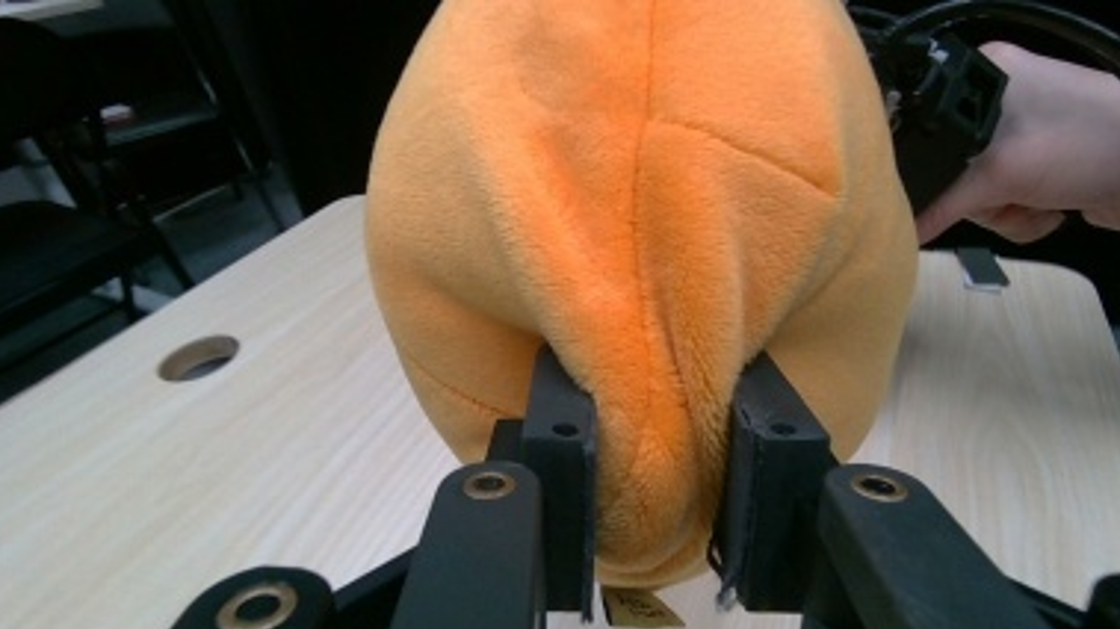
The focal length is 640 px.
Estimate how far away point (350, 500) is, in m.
0.303
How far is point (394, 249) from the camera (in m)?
0.091
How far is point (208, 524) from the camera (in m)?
0.299
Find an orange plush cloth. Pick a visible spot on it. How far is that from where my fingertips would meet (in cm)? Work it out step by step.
Where the fingertips would meet: pixel (645, 397), depth ≈ 11.4 cm
Orange plush cloth: pixel (639, 208), depth ≈ 8.2 cm
Ahead = object depth − fingertip depth = 8.2 − 11.4 = -3.2 cm
Right of the fingertips ≈ -0.3 cm
Down from the fingertips ≈ -2.6 cm
Distance = √(ahead² + right² + down²) = √((-3.2)² + (-0.3)² + (-2.6)²) = 4.1 cm
